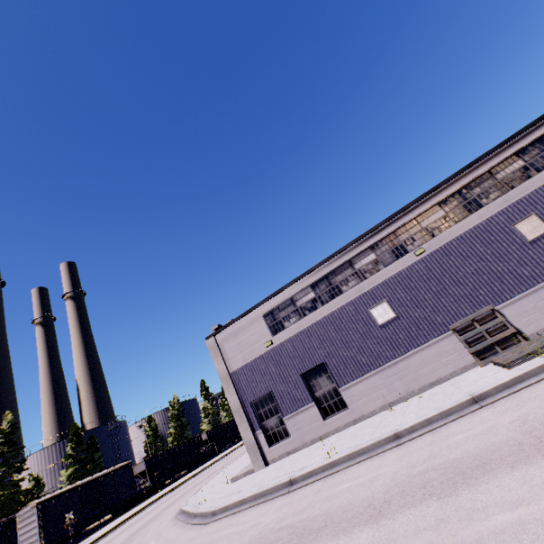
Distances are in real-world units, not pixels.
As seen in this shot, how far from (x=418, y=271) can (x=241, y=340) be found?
34.5 feet

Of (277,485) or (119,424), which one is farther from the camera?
(119,424)

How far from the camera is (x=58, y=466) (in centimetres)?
4642

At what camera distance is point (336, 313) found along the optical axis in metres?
15.6

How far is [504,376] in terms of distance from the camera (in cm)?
934

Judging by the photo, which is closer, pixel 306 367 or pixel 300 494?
pixel 300 494

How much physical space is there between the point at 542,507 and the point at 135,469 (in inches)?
1869

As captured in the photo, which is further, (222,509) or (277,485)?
(222,509)

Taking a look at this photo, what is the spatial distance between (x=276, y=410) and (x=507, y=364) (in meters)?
10.9

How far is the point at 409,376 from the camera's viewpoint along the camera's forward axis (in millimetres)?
13647

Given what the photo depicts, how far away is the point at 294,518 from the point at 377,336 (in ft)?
29.2

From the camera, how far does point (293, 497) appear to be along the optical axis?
942cm

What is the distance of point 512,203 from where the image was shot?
13373 mm

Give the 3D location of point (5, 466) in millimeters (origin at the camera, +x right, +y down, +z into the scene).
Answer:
(-31645, 23212, 33934)

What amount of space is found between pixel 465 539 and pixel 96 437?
63.2 meters

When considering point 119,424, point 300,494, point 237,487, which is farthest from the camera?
point 119,424

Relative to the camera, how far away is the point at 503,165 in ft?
45.7

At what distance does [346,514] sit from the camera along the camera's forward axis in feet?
21.3

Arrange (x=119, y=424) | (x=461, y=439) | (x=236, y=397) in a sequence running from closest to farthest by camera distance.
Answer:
(x=461, y=439), (x=236, y=397), (x=119, y=424)

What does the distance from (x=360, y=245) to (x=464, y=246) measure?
186 inches

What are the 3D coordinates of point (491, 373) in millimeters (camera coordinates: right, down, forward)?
(7852, 3642, 10487)

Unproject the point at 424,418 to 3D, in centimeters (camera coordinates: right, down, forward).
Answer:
(486, 468, 931)

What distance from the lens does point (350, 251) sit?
15962 millimetres
